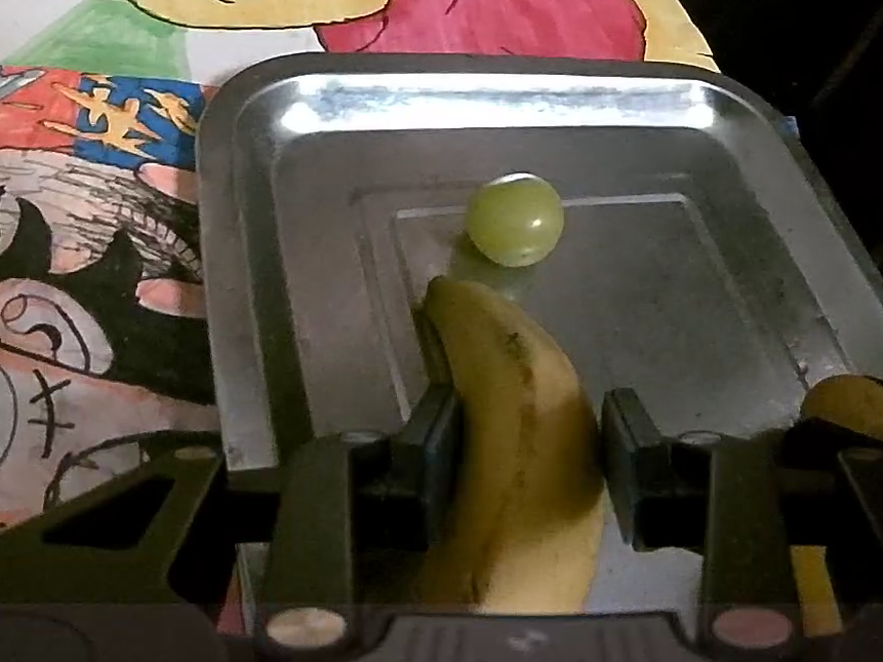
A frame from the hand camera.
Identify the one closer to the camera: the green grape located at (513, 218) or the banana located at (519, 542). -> In the comparison between the green grape located at (513, 218) and the banana located at (519, 542), the closer to the camera is the banana.
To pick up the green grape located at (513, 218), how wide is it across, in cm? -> The width across the green grape located at (513, 218) works out to 2.6 centimeters.
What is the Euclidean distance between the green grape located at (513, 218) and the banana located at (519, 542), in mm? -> Measured in 3D, the distance from the green grape located at (513, 218) to the banana located at (519, 542) is 98 millimeters.
